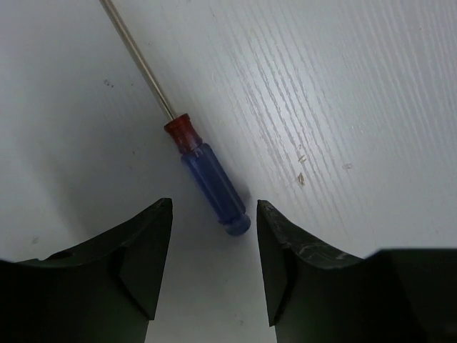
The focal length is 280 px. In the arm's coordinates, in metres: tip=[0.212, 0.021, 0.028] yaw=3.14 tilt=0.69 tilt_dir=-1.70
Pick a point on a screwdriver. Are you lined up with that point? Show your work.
Screwdriver: pixel (198, 157)
Going straight down, the gripper lands at: (212, 202)
Error right in the picture ~ -0.007 m
Error up in the picture ~ 0.025 m
Picture right, in the arm's axes = (cos(yaw), sin(yaw)) = (cos(3.14), sin(3.14)) = (-1.000, 0.002)
Picture up, in the arm's axes = (-sin(yaw), cos(yaw)) = (-0.002, -1.000)
Move = error right * picture right + error up * picture up = -0.007 * (-1.000, 0.002) + 0.025 * (-0.002, -1.000) = (0.007, -0.025) m
Target = tip + move = (0.212, 0.021) + (0.007, -0.025) = (0.219, -0.004) m
Distance to move = sqrt(0.007**2 + (-0.025)**2) = 0.026 m
Lined up (within 0.02 m)? 0.026 >= 0.02, so no
